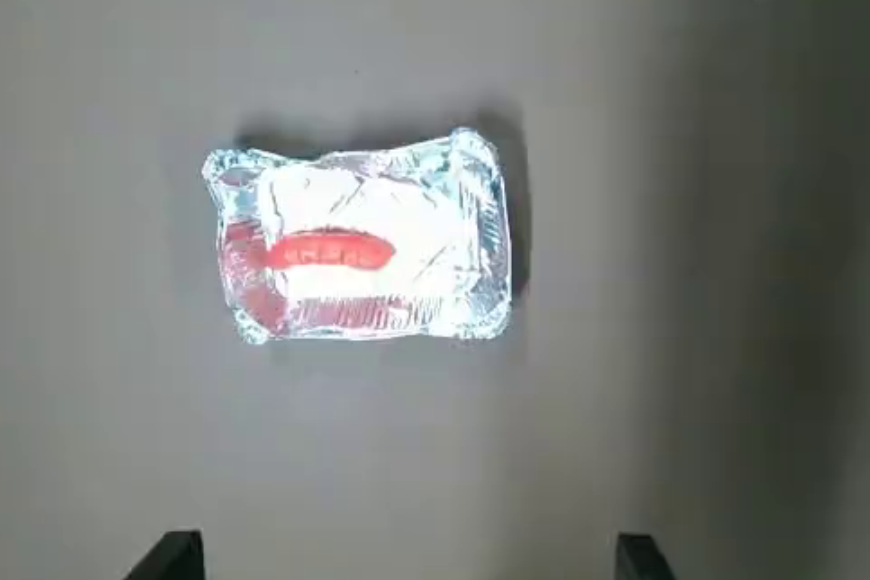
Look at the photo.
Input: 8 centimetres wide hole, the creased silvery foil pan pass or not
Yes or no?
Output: No.
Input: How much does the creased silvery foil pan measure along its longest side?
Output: 22.3 centimetres.
